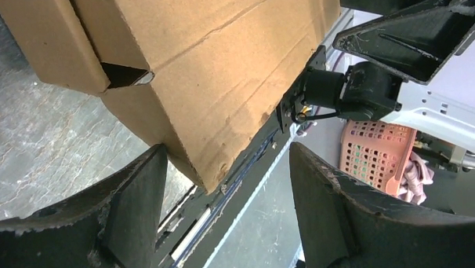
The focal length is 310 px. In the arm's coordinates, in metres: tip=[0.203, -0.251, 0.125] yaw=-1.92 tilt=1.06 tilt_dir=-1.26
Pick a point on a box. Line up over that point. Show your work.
Box: pixel (188, 22)
Where the gripper would land: (224, 147)
Gap right in the image ~ -0.014 m
Gap up in the image ~ 0.060 m
Image right, in the arm's axes = (cos(yaw), sin(yaw)) = (cos(-1.92), sin(-1.92)) = (-0.342, -0.940)
Image up, in the arm's axes = (-sin(yaw), cos(yaw)) = (0.940, -0.342)
Move = gap right * image right + gap up * image up = -0.014 * (-0.342, -0.940) + 0.060 * (0.940, -0.342) = (0.061, -0.007) m
New position = tip + move = (0.203, -0.251) + (0.061, -0.007) = (0.264, -0.258) m
Length of the move = sqrt(0.061**2 + (-0.007)**2) = 0.061 m
Already lined up (within 0.02 m)? 0.061 >= 0.02, so no
